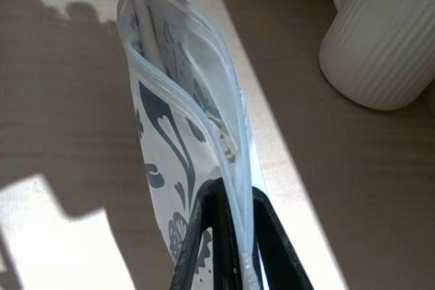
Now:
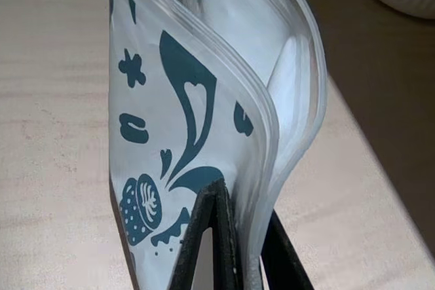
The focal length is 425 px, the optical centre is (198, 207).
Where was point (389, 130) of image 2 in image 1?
[334, 203]
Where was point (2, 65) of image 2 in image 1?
[21, 128]
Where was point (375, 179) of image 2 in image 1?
[318, 243]
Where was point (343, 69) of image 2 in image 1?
[302, 148]
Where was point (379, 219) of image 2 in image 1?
[318, 277]
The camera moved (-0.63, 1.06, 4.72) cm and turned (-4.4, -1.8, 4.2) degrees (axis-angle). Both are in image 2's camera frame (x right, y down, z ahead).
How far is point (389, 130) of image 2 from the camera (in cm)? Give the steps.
Same point in image 1: (334, 203)
Lens distortion: small
With the camera's turn undone = (334, 203) rotated by (4.4, 1.8, -4.2) degrees = (348, 159)
Parallax in x = 348 - 389 = -41 px
Pixels from centre = 348 - 198 = 150 px
Depth = (focal length * move right - pixels from centre * move ahead) / parallax = (425 * (-0.63) - 150 * 4.72) / (-41) = (-267.75 - 708) / (-41) = -975.75 / (-41) = 23.8 cm
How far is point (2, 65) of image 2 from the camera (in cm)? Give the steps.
Same point in image 1: (21, 128)
Lens distortion: small
With the camera's turn undone = (21, 128) rotated by (4.4, 1.8, -4.2) degrees = (27, 108)
Parallax in y = 108 - 65 = 43 px
Pixels from centre = 108 - 207 = -99 px
Depth = (focal length * move down - pixels from centre * move ahead) / parallax = (425 * 1.06 - (-99) * 4.72) / 43 = (450.5 - (-467.28)) / 43 = 917.78 / 43 = 21.3 cm
